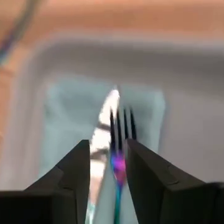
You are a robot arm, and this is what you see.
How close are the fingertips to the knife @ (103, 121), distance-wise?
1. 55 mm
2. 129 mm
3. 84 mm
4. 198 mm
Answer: 3
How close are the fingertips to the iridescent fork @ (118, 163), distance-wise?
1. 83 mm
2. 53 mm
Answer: 1
